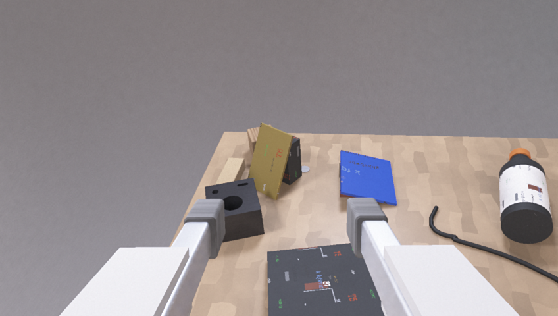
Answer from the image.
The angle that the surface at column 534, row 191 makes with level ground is 11 deg.
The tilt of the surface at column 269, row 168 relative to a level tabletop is 63 deg.
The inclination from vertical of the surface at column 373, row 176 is 74 deg.
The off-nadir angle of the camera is 54 deg.
